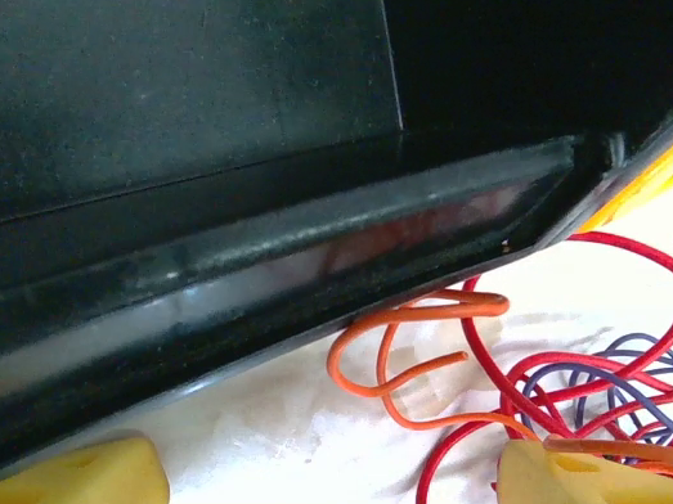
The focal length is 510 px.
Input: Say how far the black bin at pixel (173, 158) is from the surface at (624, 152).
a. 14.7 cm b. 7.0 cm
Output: b.
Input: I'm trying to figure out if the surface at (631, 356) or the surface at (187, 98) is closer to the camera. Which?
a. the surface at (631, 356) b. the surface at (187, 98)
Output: b.
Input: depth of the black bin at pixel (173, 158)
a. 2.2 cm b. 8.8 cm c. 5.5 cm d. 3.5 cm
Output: b.
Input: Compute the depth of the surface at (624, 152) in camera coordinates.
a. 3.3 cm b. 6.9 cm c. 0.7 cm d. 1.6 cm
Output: b.
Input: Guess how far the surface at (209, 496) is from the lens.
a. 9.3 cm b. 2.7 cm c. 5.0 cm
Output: a.
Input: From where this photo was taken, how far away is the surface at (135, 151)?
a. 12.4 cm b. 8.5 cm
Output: b.
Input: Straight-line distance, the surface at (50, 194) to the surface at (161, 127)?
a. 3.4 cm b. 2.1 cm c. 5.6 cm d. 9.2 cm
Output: b.
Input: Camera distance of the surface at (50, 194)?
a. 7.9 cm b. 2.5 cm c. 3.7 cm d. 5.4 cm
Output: a.
